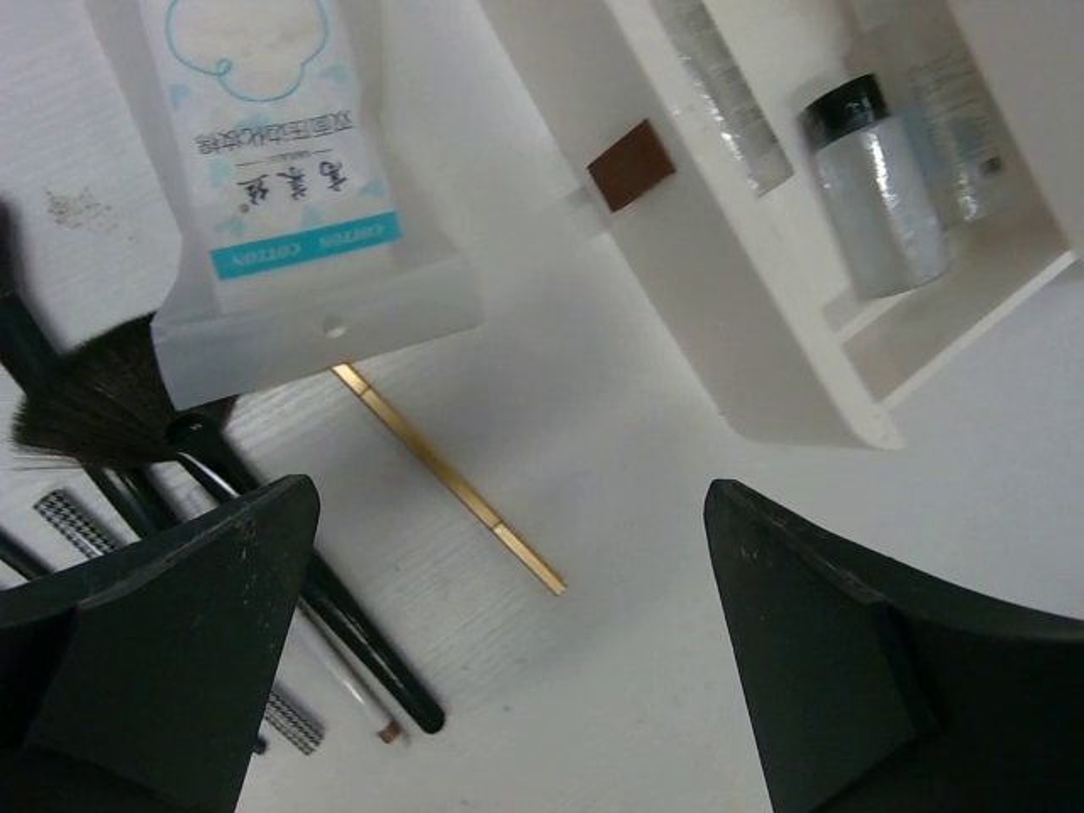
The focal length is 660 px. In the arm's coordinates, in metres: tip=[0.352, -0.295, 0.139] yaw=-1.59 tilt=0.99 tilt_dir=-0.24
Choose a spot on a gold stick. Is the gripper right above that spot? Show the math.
Gold stick: pixel (424, 454)
Going straight down, the gripper lands at: (430, 480)
Gap right in the image: about -0.003 m
Gap up in the image: about 0.010 m
Image right, in the arm's axes = (cos(yaw), sin(yaw)) = (cos(-1.59), sin(-1.59)) = (-0.019, -1.000)
Image up, in the arm's axes = (-sin(yaw), cos(yaw)) = (1.000, -0.019)
Move = gap right * image right + gap up * image up = -0.003 * (-0.019, -1.000) + 0.010 * (1.000, -0.019) = (0.010, 0.003) m
New position = tip + move = (0.352, -0.295) + (0.010, 0.003) = (0.362, -0.292) m
Distance to move = sqrt(0.010^2 + 0.003^2) = 0.010 m
Lined up (within 0.02 m)? 0.010 < 0.02, so yes
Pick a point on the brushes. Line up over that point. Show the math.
Brushes: pixel (100, 412)
Going straight down, the gripper lands at: (430, 480)
Gap right in the image: about -0.109 m
Gap up in the image: about 0.023 m
Image right, in the arm's axes = (cos(yaw), sin(yaw)) = (cos(-1.59), sin(-1.59)) = (-0.019, -1.000)
Image up, in the arm's axes = (-sin(yaw), cos(yaw)) = (1.000, -0.019)
Move = gap right * image right + gap up * image up = -0.109 * (-0.019, -1.000) + 0.023 * (1.000, -0.019) = (0.025, 0.109) m
New position = tip + move = (0.352, -0.295) + (0.025, 0.109) = (0.377, -0.186) m
Distance to move = sqrt(0.025^2 + 0.109^2) = 0.112 m
Lined up before the move (within 0.02 m)? 0.112 >= 0.02, so no
